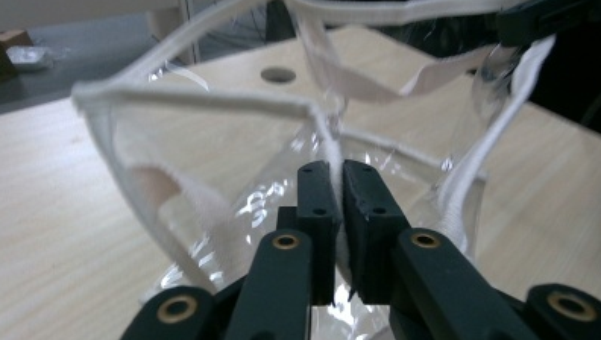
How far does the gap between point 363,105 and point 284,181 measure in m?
0.17

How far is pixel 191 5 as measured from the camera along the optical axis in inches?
58.95

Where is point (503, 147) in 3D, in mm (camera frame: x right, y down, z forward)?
(237, -26, 377)

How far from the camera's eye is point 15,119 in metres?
0.34

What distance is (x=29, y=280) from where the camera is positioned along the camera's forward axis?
0.732ft

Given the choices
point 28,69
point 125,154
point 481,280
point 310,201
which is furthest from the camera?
point 28,69

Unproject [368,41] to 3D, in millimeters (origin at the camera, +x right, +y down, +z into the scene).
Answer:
(122, -231, 584)

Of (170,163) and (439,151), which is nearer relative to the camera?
(170,163)

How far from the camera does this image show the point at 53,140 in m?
0.32

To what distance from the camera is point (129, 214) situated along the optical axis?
268mm

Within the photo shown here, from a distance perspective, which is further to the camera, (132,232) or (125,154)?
(125,154)

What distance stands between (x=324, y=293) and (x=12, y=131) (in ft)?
1.28

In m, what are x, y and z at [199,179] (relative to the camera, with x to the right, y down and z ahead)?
(-0.092, 0.009, 0.302)

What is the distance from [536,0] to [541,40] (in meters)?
0.02

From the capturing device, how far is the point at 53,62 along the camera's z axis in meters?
1.66

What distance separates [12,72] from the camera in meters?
1.54

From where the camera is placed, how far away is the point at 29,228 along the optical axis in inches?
9.89

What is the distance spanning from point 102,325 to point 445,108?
42.7 centimetres

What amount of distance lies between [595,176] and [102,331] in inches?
18.98

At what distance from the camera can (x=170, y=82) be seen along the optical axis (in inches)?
16.37

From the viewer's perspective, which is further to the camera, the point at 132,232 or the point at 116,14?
the point at 116,14

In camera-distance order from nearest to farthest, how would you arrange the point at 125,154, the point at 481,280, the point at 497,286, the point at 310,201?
1. the point at 481,280
2. the point at 310,201
3. the point at 497,286
4. the point at 125,154

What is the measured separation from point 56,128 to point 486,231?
0.43 m
